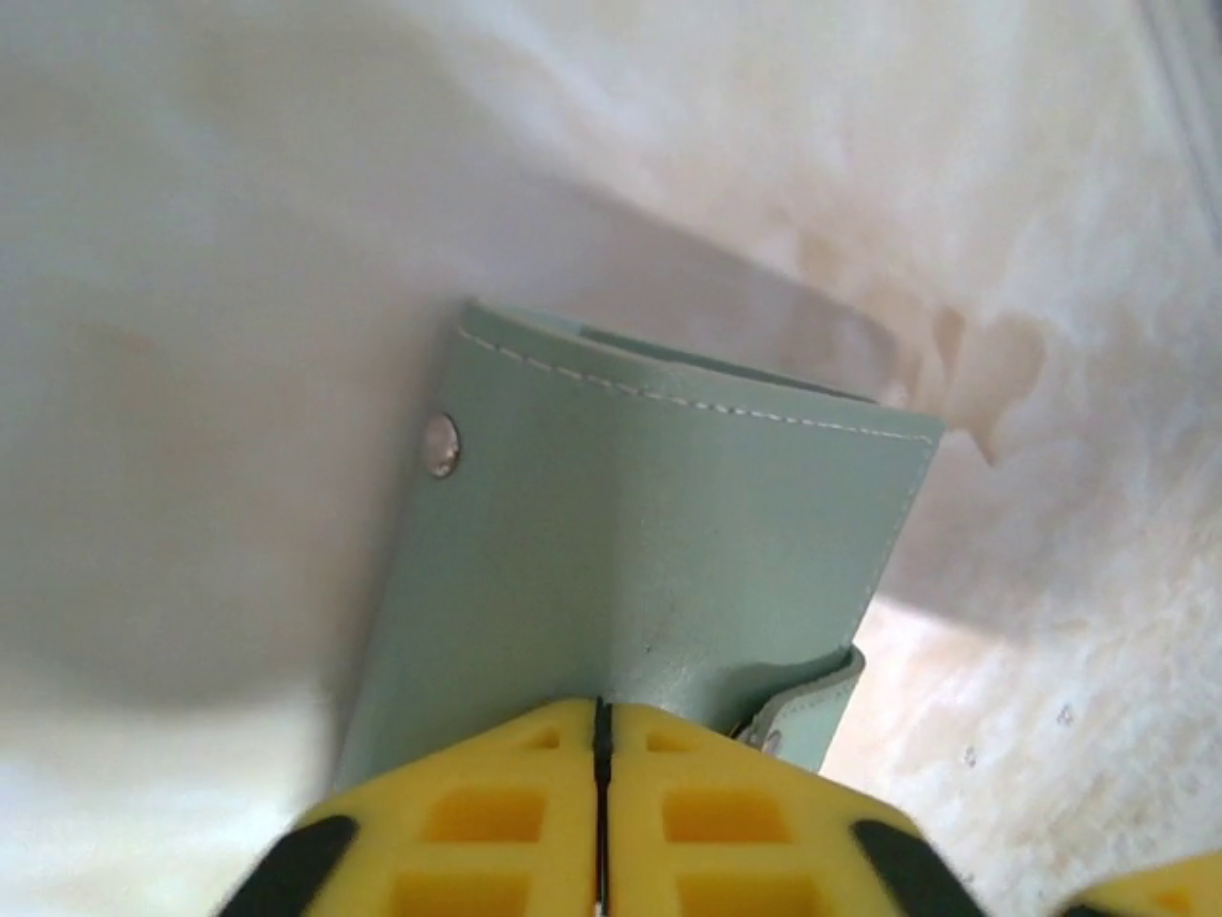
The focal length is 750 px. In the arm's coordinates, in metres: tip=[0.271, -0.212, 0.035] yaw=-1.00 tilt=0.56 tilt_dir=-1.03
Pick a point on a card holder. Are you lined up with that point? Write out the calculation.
Card holder: at (650, 545)
Spot straight below the gripper: (529, 644)
Error right in the image ≈ 0.007 m
Error up in the image ≈ 0.026 m
Image right, in the arm's axes = (cos(yaw), sin(yaw)) = (cos(-1.00), sin(-1.00)) = (0.540, -0.841)
Image up, in the arm's axes = (-sin(yaw), cos(yaw)) = (0.841, 0.540)
Move = error right · image right + error up · image up = 0.007 · (0.540, -0.841) + 0.026 · (0.841, 0.540) = (0.026, 0.008) m
Target = tip + move = (0.271, -0.212) + (0.026, 0.008) = (0.297, -0.204) m
Distance to move = √(0.026² + 0.008²) = 0.027 m
Lined up (within 0.02 m)? 0.027 ≥ 0.02, so no
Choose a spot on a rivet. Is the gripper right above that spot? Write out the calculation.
Rivet: at (442, 446)
Spot straight below the gripper: (529, 644)
Error right in the image ≈ -0.013 m
Error up in the image ≈ 0.038 m
Image right, in the arm's axes = (cos(yaw), sin(yaw)) = (cos(-1.00), sin(-1.00)) = (0.540, -0.841)
Image up, in the arm's axes = (-sin(yaw), cos(yaw)) = (0.841, 0.540)
Move = error right · image right + error up · image up = -0.013 · (0.540, -0.841) + 0.038 · (0.841, 0.540) = (0.025, 0.031) m
Target = tip + move = (0.271, -0.212) + (0.025, 0.031) = (0.296, -0.181) m
Distance to move = √(0.025² + 0.031²) = 0.040 m
Lined up (within 0.02 m)? 0.040 ≥ 0.02, so no
